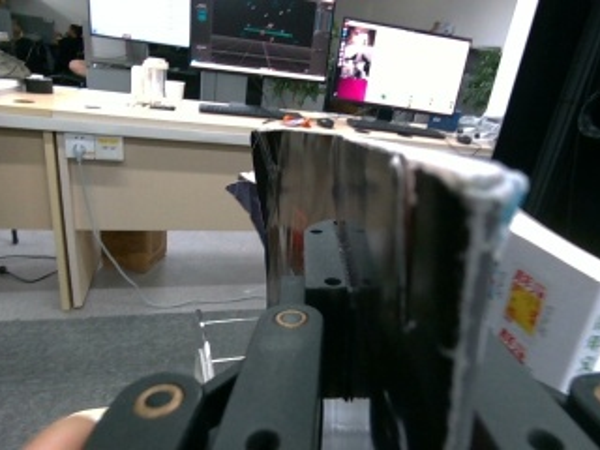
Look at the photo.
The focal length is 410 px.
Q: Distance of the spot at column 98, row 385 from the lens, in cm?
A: 123.2cm
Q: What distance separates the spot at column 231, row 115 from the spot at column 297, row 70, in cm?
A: 37.8cm
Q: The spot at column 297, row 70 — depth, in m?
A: 1.748m
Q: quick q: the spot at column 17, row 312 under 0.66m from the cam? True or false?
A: False
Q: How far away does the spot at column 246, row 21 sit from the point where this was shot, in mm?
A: 1617mm
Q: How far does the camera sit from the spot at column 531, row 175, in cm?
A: 142.7cm
